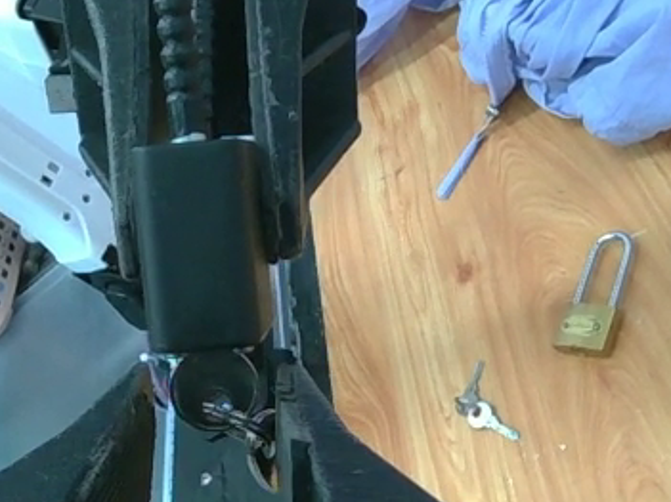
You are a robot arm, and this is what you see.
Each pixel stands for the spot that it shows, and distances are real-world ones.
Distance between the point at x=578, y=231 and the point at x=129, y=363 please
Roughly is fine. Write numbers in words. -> forty-four centimetres
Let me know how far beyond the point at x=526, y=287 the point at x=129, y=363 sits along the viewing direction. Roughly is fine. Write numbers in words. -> twenty-five centimetres
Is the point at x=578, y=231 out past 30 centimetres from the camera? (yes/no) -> yes
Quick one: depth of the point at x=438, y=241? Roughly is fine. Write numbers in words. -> fifty-seven centimetres
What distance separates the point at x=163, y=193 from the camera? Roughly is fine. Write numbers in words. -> twelve centimetres
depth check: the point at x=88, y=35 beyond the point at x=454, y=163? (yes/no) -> no
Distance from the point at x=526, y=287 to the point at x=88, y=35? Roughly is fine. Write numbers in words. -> thirty-seven centimetres
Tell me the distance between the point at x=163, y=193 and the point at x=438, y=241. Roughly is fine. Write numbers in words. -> forty-seven centimetres
